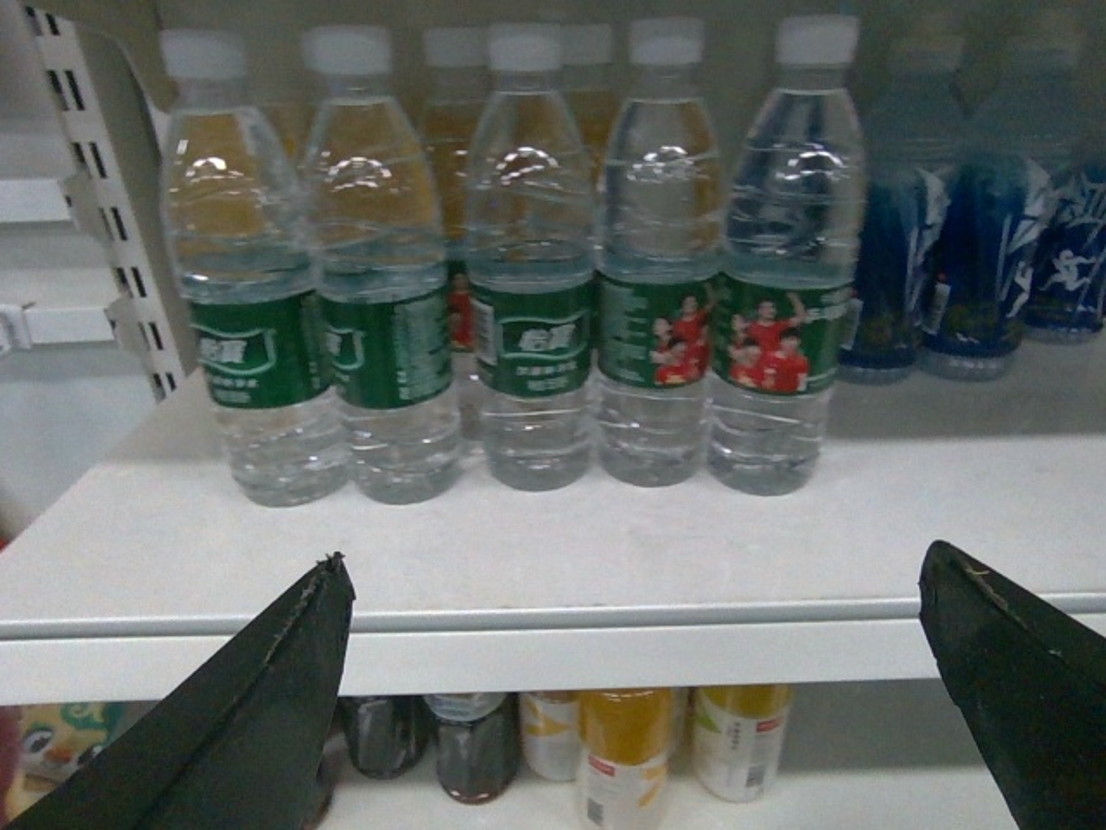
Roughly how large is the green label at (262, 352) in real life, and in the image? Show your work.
True size: about 5.8 cm
Edge pixels: (198, 358), (322, 347)
Size in pixels = sqrt((322 - 198)^2 + (358 - 347)^2) = 124 px
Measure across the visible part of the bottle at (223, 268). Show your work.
True size: about 5.8 cm
Edge pixels: (177, 278), (306, 252)
Size in pixels = sqrt((306 - 177)^2 + (278 - 252)^2) = 132 px
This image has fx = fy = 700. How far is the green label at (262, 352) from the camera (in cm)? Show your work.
Distance from the camera = focal length * true size / size in pixels = 700 * 5.8 / 124 = 32.7 cm
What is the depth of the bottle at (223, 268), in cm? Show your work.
Distance from the camera = focal length * true size / size in pixels = 700 * 5.8 / 132 = 30.8 cm
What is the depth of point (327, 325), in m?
0.329
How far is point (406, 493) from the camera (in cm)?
37.2
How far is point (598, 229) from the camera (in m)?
0.333
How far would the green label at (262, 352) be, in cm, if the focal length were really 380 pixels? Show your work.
Distance from the camera = focal length * true size / size in pixels = 380 * 5.8 / 124 = 17.8 cm
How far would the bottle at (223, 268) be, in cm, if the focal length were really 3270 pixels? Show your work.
Distance from the camera = focal length * true size / size in pixels = 3270 * 5.8 / 132 = 143.7 cm
